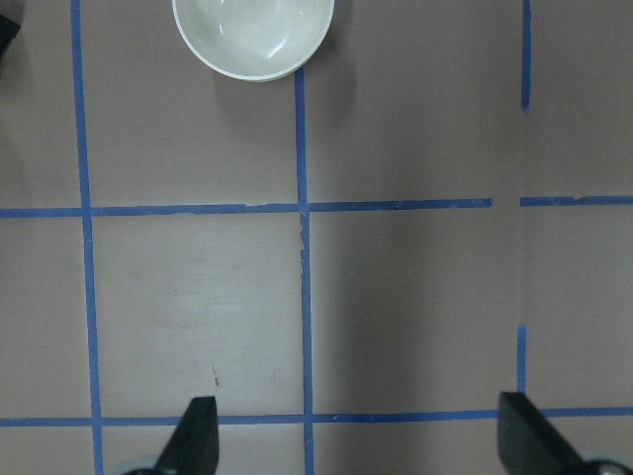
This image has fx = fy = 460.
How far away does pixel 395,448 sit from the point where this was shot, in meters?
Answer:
Depth: 0.519 meters.
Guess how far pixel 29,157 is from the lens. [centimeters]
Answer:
50.0 centimeters.
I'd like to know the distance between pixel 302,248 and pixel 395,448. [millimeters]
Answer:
Approximately 250 millimeters.
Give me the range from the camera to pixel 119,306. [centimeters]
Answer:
About 51.0 centimeters.
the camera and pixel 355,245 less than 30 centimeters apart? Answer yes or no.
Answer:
no
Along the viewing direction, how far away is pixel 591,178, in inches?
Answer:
I'd say 19.6 inches.
